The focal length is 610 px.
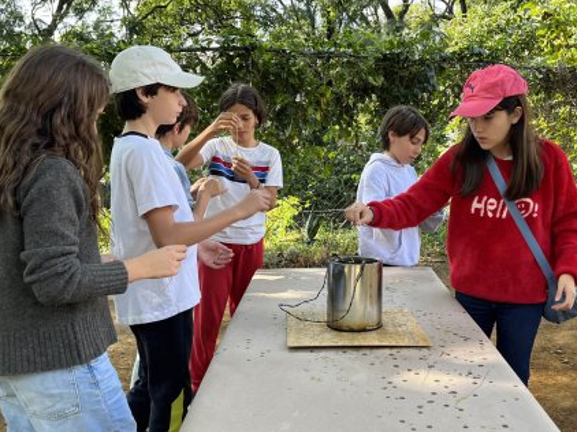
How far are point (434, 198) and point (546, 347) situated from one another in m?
2.59

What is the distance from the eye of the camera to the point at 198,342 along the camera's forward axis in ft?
9.57

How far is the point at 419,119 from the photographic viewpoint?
3.03 m

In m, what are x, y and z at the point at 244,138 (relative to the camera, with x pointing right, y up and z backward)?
(-0.22, 0.39, -3.10)

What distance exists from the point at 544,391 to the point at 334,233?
427 cm

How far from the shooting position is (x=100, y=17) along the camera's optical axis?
51.1ft

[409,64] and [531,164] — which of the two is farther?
[409,64]

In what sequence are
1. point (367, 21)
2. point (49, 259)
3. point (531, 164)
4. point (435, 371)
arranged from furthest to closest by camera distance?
point (367, 21) → point (531, 164) → point (435, 371) → point (49, 259)

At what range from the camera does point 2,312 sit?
1.37 meters

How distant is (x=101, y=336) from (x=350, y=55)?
15.0 feet

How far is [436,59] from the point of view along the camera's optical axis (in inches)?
232

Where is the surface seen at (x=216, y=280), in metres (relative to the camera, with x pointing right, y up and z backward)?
(-0.35, -0.32, -3.01)

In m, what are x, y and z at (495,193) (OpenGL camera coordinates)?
(0.73, 0.08, -2.09)

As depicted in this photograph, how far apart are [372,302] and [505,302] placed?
0.60 m

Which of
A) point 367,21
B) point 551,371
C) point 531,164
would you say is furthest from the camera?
point 367,21

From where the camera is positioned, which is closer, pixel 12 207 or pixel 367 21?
pixel 12 207

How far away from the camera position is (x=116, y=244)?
6.51ft

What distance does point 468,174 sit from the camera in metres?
2.15

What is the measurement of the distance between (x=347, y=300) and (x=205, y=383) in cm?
52

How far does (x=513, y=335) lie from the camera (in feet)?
7.02

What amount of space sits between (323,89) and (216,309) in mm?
3131

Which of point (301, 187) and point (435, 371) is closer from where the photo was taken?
point (435, 371)

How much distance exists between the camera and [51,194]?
1.30 meters
